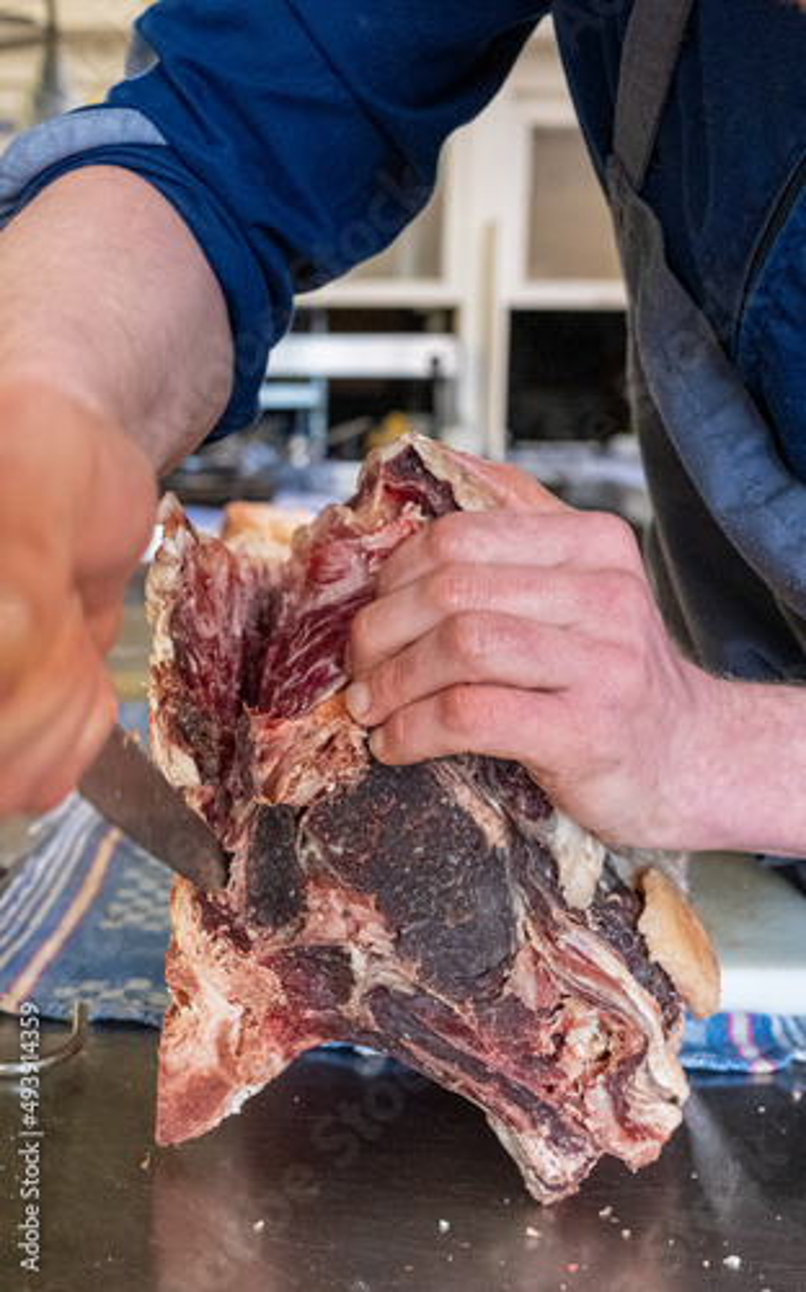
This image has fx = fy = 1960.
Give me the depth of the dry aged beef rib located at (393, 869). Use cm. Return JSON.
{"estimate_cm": 65.0}

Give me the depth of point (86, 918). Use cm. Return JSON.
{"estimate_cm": 87.5}

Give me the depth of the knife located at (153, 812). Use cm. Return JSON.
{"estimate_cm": 62.3}

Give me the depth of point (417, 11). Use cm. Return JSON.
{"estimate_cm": 80.8}

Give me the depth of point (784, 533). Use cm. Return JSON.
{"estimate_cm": 75.7}

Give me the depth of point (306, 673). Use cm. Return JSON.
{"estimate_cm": 67.8}

